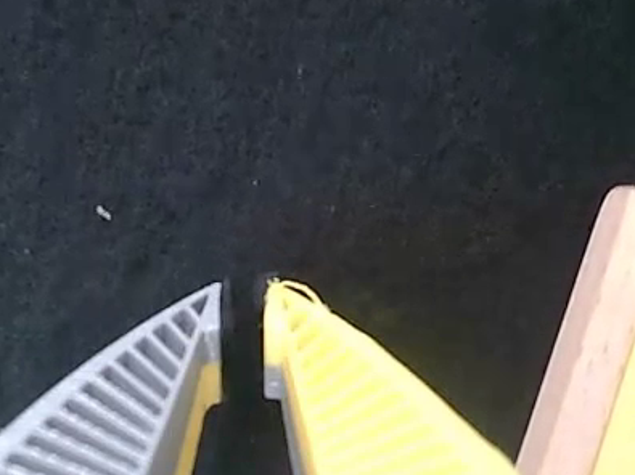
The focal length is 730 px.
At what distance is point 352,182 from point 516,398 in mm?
52

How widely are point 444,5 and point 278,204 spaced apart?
5.2cm

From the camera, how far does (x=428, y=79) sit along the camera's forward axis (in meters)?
0.144

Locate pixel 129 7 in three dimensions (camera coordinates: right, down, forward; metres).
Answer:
(-0.036, -0.044, 0.135)

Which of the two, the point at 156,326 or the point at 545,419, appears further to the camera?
the point at 545,419

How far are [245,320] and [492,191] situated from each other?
2.14 inches

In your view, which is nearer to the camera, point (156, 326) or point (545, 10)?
point (156, 326)

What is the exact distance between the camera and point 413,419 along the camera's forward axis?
0.326 feet

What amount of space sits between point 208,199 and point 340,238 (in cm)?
2.6

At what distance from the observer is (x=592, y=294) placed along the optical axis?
0.141m

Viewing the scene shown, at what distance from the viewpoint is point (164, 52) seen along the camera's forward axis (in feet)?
0.447

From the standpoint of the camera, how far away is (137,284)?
13.5cm

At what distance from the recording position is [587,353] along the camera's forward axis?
0.139 m

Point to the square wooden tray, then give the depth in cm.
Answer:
(579,350), 14.0 cm

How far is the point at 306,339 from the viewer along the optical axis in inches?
4.66

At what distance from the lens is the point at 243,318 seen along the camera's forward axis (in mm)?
138

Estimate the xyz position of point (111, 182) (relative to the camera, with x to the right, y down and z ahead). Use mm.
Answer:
(-39, -10, 135)
